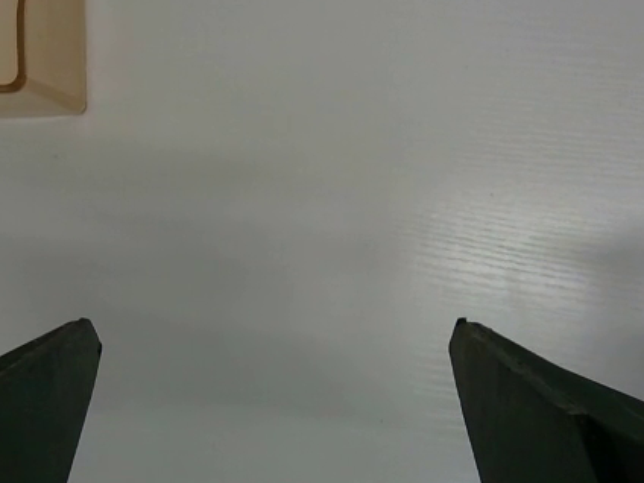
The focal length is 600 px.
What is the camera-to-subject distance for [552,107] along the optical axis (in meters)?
0.278

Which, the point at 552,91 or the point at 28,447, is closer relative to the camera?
the point at 28,447

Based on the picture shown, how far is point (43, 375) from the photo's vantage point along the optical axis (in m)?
0.115

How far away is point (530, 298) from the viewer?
279 millimetres

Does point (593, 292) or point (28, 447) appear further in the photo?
point (593, 292)

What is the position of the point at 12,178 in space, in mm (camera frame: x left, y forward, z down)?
(155, 292, -32)

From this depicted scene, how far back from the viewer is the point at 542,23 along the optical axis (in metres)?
0.278

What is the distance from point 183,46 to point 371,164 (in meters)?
0.107

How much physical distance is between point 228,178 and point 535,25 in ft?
0.520

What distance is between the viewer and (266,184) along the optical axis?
0.285 metres

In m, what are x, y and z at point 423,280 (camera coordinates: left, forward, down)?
(-0.047, 0.282, 0.018)

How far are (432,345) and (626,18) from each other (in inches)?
6.79

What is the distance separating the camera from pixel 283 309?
0.285m

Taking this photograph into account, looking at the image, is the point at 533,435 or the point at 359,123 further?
the point at 359,123

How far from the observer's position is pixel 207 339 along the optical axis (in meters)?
0.287

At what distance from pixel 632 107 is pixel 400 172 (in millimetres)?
108

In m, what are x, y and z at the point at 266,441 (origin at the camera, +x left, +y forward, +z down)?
(0.027, 0.286, 0.097)

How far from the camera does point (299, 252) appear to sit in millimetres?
285

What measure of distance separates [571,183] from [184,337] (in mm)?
197

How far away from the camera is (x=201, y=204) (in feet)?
0.942

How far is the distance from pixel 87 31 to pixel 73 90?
0.035 meters
